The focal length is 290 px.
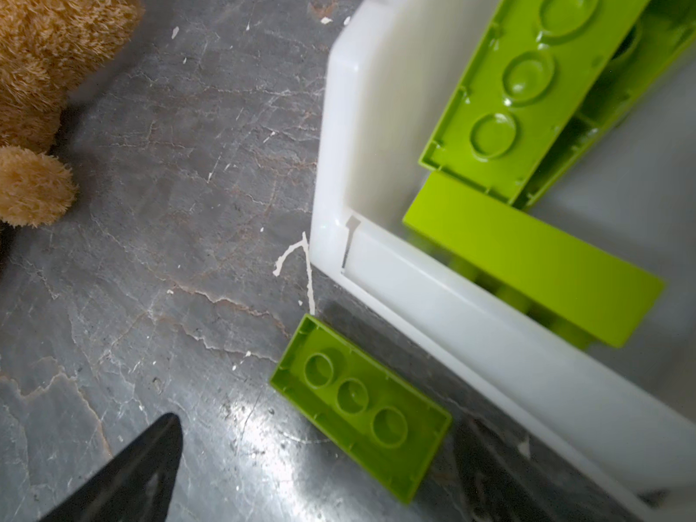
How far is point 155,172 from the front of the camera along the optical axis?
0.608 ft

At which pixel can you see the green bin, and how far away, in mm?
(372, 113), 77 mm

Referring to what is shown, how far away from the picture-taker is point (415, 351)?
12.2 centimetres

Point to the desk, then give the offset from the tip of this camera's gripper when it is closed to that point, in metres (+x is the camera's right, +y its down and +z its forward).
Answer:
[173,234], offset (-0.096, -0.065, 0.075)

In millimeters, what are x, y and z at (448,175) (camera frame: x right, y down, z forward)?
(33, -27, 102)

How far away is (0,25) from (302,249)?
0.781ft

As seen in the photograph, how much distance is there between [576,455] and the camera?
0.08 meters

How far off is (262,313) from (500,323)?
4.11 inches

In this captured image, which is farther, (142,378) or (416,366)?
(142,378)

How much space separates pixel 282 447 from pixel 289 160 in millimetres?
133

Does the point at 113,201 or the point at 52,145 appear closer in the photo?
the point at 113,201

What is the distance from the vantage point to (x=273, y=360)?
0.14 meters

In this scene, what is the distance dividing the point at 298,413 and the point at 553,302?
0.336 ft

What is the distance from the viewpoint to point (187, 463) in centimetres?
13.4

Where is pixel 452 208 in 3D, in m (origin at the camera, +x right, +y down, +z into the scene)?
(0.032, -0.015, 0.095)

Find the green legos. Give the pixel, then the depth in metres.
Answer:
(521,81), 0.091 metres

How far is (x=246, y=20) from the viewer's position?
0.20m

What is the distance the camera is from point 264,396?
13.2cm

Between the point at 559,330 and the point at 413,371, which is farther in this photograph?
the point at 413,371

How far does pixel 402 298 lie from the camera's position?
91mm
